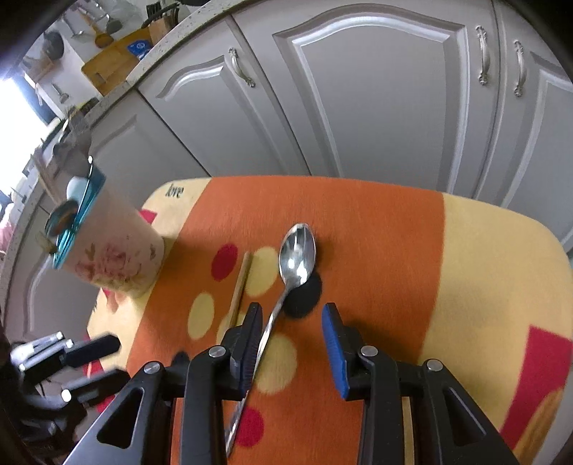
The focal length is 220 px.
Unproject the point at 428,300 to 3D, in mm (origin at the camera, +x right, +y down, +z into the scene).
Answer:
(88, 29, 117)

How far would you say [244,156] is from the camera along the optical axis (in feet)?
2.08

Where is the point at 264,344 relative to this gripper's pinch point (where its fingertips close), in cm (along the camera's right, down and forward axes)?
(-1.8, 2.6, 1.4)

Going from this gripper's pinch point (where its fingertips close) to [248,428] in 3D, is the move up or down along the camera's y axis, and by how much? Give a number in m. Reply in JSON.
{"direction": "down", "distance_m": 0.086}

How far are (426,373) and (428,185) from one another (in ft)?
1.66

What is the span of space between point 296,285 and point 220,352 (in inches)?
3.40

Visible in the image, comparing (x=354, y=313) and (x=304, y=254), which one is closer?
(x=354, y=313)

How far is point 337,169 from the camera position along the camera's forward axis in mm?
535

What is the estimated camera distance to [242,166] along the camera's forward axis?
2.264 feet

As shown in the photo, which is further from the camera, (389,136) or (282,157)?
(282,157)

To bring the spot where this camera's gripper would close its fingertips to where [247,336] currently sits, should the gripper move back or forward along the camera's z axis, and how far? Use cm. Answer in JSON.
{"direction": "back", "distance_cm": 4.0}

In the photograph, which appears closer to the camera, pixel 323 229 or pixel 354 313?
pixel 354 313

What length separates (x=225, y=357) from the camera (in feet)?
0.24

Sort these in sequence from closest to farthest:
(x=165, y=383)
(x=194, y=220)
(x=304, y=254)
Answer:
(x=165, y=383), (x=304, y=254), (x=194, y=220)

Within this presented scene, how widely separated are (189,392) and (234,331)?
0.04 meters

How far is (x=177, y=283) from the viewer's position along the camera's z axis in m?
0.20

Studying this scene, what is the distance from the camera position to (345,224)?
0.538 feet

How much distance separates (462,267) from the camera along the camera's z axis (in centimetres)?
11.4

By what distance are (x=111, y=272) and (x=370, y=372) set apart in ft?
0.78

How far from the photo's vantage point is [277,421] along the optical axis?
115 mm

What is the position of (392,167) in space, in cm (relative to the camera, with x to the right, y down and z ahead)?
(23.9, -19.8, 44.1)

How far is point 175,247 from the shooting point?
232 millimetres

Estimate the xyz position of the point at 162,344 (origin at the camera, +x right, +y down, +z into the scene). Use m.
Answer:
(-0.123, 0.089, 0.177)

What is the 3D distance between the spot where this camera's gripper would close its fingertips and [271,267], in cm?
5.1

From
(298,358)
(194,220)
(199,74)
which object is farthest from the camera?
(199,74)

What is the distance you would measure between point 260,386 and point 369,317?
0.09 m

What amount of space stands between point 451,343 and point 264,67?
50.3 cm
